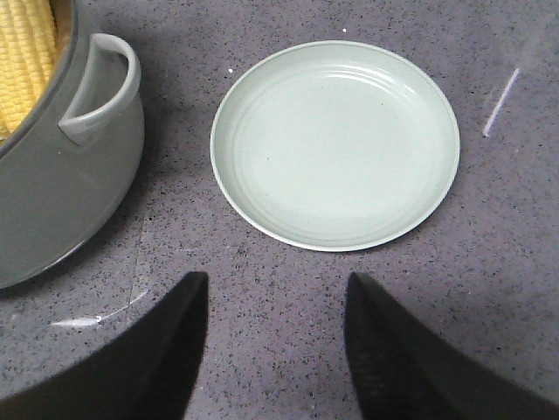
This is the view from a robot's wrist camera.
Which direction, left or right, in the camera's frame, would you tell someone to slide the gripper so it sits level with the brighter cob side to side? left
Relative to the gripper in the camera image, which side does the brighter cob leave unoccupied, right or left? right
